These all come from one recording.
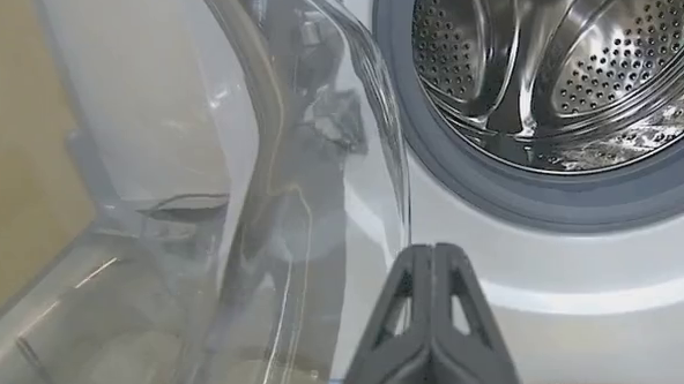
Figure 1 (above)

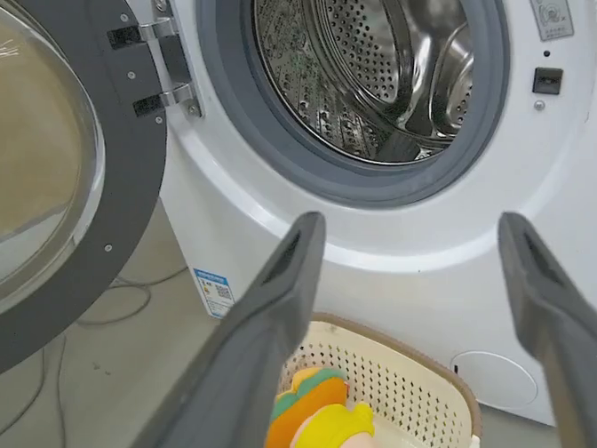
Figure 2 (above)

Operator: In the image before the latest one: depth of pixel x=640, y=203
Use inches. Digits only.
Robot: 17.6
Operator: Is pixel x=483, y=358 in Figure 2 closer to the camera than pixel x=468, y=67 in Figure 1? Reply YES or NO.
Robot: YES
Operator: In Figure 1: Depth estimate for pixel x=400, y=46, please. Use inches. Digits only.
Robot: 16.9
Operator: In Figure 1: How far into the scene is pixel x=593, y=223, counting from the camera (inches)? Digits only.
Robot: 18.4
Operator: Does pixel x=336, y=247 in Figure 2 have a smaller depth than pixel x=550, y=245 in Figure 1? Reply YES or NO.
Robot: NO
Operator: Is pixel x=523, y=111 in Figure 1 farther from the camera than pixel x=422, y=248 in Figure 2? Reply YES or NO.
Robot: YES
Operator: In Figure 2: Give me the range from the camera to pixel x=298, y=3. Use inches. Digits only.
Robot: 29.3
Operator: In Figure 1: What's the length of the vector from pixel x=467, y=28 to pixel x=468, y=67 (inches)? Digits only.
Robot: 2.1
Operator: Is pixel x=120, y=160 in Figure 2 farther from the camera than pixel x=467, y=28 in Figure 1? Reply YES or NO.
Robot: NO
